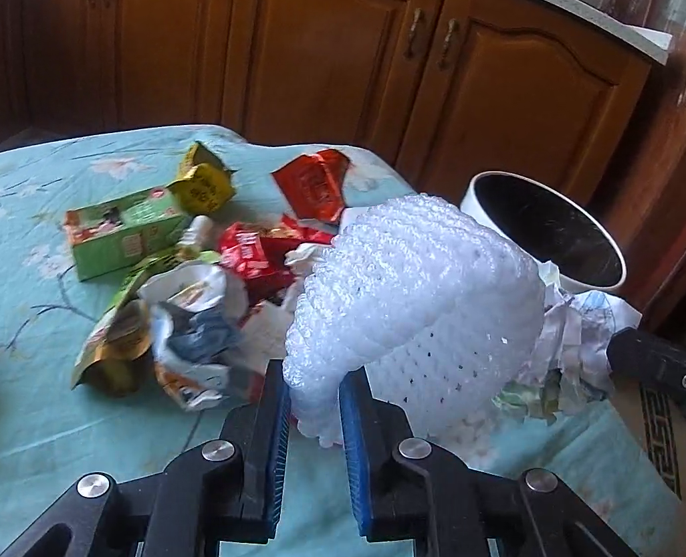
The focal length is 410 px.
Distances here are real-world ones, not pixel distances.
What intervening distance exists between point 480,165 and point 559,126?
208mm

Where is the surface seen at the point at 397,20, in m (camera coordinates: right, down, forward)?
(0.120, -0.525, 0.732)

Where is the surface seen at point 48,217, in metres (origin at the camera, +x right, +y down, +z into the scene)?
(-0.268, -0.055, 0.310)

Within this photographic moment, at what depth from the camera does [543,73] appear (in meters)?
0.71

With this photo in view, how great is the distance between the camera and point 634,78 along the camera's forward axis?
2.103 feet

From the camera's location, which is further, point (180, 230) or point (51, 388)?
point (180, 230)

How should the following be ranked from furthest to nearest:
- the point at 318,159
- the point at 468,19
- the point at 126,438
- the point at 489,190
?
the point at 468,19 > the point at 489,190 > the point at 318,159 > the point at 126,438

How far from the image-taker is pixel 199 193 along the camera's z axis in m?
0.33

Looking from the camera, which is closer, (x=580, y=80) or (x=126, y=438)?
(x=126, y=438)

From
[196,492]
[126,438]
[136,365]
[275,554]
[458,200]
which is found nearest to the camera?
[196,492]

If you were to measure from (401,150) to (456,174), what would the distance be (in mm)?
137

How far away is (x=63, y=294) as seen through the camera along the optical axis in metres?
0.26

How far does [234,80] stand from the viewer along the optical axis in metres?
0.91

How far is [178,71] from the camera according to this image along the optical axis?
0.93 m

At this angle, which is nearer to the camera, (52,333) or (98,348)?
(98,348)

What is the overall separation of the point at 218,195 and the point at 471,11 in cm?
67.8

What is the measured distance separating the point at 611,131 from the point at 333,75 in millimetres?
632

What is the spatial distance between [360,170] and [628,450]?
405mm

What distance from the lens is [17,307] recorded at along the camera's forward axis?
23.8 cm

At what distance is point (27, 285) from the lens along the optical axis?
0.832 ft

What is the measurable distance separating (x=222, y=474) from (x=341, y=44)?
903 millimetres

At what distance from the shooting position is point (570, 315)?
7.85 inches

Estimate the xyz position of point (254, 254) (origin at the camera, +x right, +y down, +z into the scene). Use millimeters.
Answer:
(-58, -16, 269)
